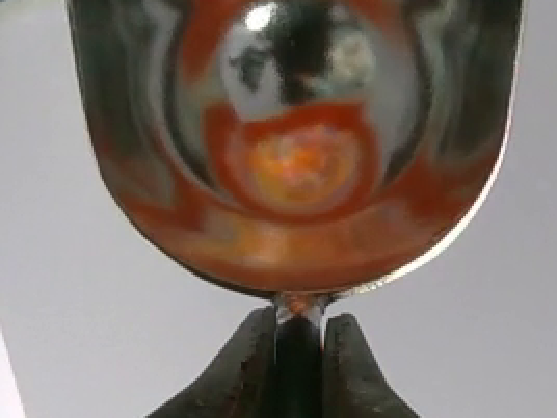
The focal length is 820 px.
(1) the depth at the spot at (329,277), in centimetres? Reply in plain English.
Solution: The spot at (329,277) is at a depth of 12.2 cm.
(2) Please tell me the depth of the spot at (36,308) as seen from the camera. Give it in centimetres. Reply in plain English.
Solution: The camera sees the spot at (36,308) at a depth of 72.0 cm.
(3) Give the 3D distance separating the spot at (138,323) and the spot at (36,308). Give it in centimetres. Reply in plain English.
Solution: A straight line from the spot at (138,323) to the spot at (36,308) would be 11.4 cm long.
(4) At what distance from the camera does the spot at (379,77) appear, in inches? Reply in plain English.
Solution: In camera coordinates, the spot at (379,77) has a depth of 4.3 in.
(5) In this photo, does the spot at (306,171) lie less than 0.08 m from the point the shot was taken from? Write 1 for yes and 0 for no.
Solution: 0
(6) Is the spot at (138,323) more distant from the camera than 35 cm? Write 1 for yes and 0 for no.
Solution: 1
